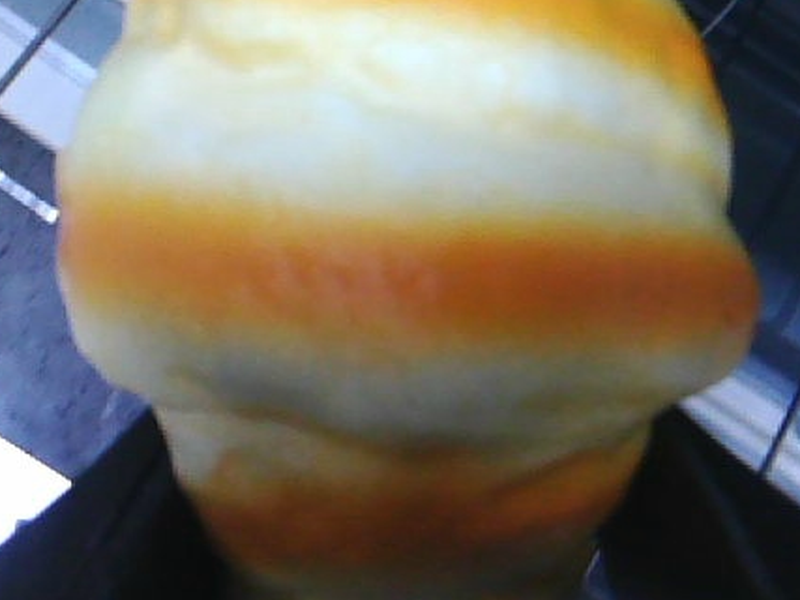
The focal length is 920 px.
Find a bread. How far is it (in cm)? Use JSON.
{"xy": [401, 250], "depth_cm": 8.0}
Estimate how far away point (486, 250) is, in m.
0.081
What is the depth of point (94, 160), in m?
0.091
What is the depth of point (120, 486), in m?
0.087
